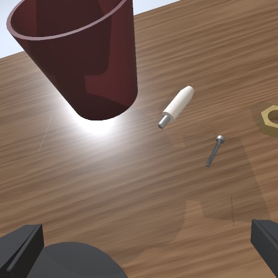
Q: lateral offset of the cup from the end effector's fingertips.
Answer:
3.7 cm left
Hey, is the bolt at [219, 141] within 20 cm of your fingertips right now? Return a boolean.
Answer:
True
To center the gripper on the plug, go left or right?
Answer:
Right
how far from the nut are the gripper tips right now
Answer:
13.3 cm
Report the distance the cup lies ahead of the fingertips along the gripper's heading.
Answer:
6.5 cm
What's the approach distance from the fingertips to the plug?
Answer:
10.0 cm
Does the hand have to go higher or lower in its camera image to point at the plug?
Answer:
Up
What is the up/down distance the TCP must travel in the tool frame to align with the cup?
Answer:
8.2 cm up
